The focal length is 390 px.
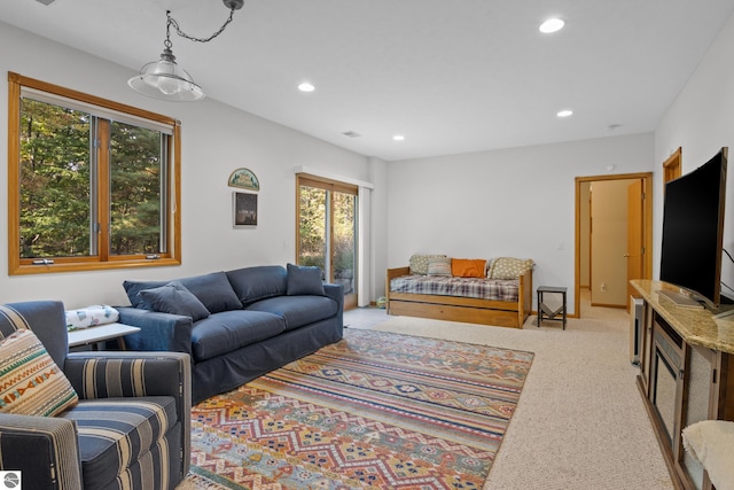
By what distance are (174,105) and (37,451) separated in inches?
125

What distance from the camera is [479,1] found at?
228 cm

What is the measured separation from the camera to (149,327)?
265 centimetres

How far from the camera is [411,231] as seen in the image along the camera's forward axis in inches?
270

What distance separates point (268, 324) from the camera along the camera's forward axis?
330 centimetres

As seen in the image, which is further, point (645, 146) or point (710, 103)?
point (645, 146)

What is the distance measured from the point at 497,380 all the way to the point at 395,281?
9.39 feet

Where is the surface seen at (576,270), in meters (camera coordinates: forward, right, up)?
(5.59, 3.02, -0.36)

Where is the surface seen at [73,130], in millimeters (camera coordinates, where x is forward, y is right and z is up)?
(2967, -2246, 879)

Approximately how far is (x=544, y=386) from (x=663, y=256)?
1299 mm

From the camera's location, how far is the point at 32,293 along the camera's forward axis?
265 centimetres

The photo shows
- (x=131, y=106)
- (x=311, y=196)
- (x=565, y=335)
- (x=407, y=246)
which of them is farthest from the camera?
(x=407, y=246)

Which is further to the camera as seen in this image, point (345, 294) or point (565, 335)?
point (345, 294)

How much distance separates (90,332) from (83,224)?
99cm

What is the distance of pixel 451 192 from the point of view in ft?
21.3

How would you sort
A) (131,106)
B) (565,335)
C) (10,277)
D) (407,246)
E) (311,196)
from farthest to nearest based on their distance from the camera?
(407,246), (311,196), (565,335), (131,106), (10,277)

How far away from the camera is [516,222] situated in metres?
5.98

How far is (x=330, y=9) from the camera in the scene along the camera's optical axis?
2365 millimetres

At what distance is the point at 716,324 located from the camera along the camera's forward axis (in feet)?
5.56

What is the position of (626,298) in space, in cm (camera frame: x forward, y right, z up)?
(639, 429, -89)

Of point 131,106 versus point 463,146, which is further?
point 463,146

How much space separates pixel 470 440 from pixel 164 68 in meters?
2.76

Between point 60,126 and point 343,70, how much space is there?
2.20 m
